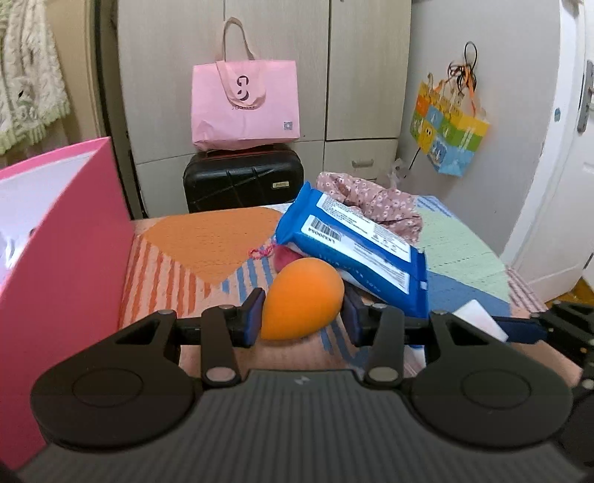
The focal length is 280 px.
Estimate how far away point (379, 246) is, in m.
0.212
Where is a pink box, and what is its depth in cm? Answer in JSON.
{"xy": [69, 190], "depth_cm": 12.1}
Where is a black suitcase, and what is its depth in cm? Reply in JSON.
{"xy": [264, 175], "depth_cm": 74.4}
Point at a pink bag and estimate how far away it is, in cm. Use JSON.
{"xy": [244, 104], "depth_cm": 71.3}
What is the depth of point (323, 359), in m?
0.164
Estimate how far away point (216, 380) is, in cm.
5.9
